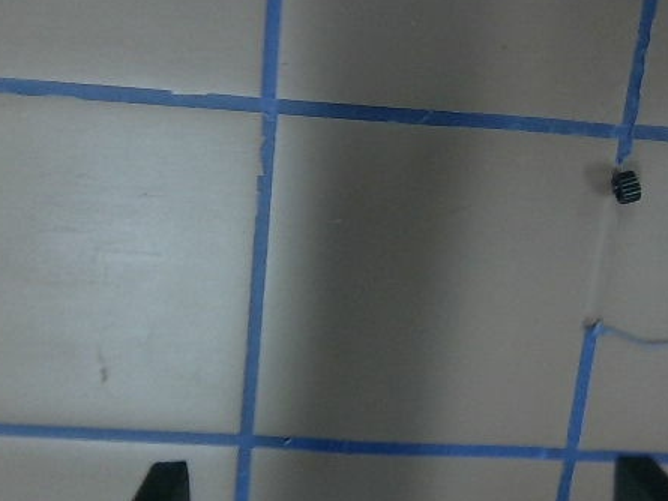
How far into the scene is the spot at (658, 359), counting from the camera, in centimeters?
51.1 cm

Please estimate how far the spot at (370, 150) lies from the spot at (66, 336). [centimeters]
24.6 cm

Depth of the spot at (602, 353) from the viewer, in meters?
0.507 m

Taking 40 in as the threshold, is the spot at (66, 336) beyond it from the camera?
no

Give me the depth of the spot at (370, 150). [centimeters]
46.4 cm

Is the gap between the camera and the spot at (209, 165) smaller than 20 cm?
no

